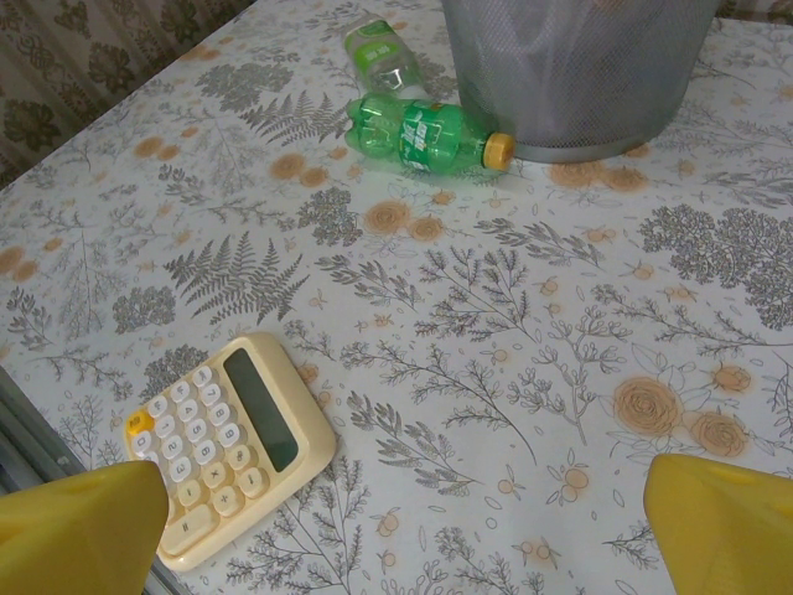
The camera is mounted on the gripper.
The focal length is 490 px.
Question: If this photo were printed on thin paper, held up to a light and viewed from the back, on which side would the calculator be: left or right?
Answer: Right

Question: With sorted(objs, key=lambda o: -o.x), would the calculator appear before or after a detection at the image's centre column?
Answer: After

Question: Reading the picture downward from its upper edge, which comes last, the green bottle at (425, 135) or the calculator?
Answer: The calculator

